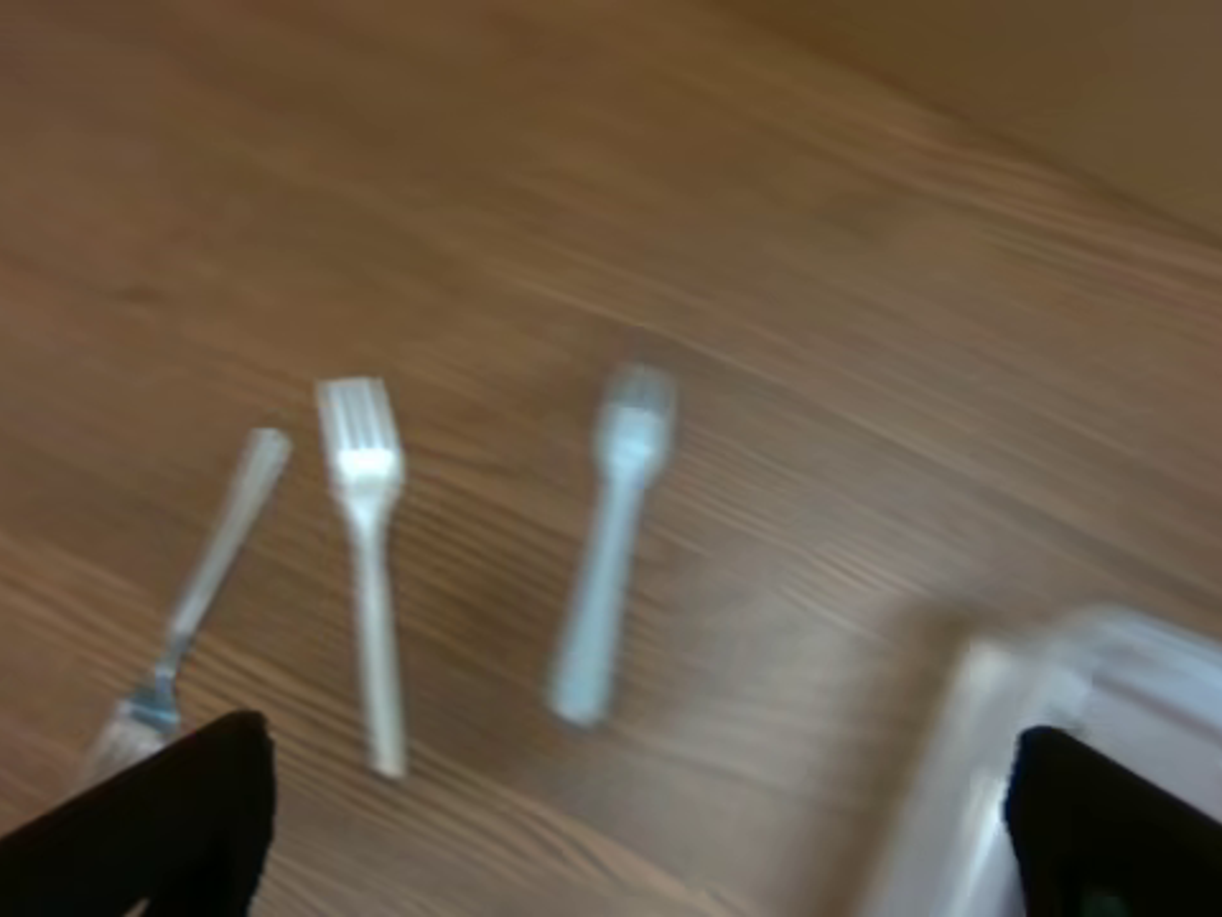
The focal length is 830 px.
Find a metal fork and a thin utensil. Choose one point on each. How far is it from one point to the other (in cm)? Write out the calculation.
Metal fork: at (635, 416), depth ~ 37.8 cm
Thin utensil: at (143, 727), depth ~ 34.8 cm
Gap across the image ~ 24.7 cm
Depth gap = 37.8 - 34.8 = 3.0 cm
Straight-line distance = sqrt(gap across the image**2 + depth gap**2) = sqrt(24.7**2 + 3.0**2) = 24.9 cm
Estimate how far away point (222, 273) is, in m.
0.381
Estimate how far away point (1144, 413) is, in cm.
38.7
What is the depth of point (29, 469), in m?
0.363
